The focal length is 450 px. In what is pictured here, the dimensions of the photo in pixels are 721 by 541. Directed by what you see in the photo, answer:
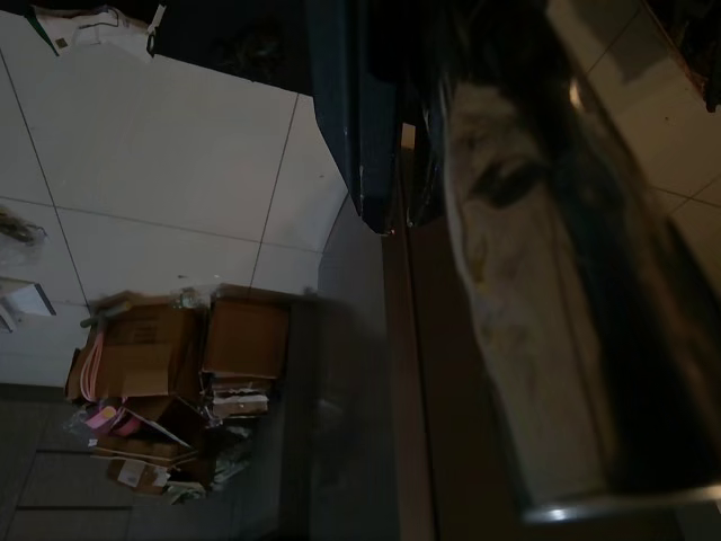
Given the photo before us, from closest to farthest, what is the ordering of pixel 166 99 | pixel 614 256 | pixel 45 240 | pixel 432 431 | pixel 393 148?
1. pixel 614 256
2. pixel 393 148
3. pixel 432 431
4. pixel 166 99
5. pixel 45 240

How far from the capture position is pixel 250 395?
4.432 ft

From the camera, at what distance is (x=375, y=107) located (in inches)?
2.69

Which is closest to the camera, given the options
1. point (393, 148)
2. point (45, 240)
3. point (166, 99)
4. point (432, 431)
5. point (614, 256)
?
point (614, 256)

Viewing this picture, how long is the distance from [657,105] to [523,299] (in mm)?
1083

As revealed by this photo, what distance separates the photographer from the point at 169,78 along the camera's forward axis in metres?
0.824

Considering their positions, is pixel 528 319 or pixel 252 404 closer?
pixel 528 319

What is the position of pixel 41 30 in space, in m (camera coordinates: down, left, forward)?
(-0.395, 0.510, 0.706)

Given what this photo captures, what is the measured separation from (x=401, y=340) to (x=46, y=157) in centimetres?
87.4

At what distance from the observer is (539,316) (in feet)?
0.163

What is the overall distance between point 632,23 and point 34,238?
1441 mm

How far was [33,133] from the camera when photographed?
3.000 feet

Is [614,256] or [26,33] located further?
[26,33]

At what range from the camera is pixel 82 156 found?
961 mm

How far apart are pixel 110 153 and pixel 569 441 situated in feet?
3.648

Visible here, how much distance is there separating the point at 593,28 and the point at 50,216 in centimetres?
127.7

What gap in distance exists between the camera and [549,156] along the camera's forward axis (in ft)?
0.169

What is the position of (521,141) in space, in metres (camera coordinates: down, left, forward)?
(-0.017, -0.020, 0.054)

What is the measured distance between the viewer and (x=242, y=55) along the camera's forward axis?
2.503 ft

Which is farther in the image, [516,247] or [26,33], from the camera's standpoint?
[26,33]

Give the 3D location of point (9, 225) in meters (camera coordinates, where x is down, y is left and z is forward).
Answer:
(-0.134, 0.894, 1.123)

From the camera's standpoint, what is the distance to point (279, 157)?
3.223 ft

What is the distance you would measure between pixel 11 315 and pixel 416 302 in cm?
141.2
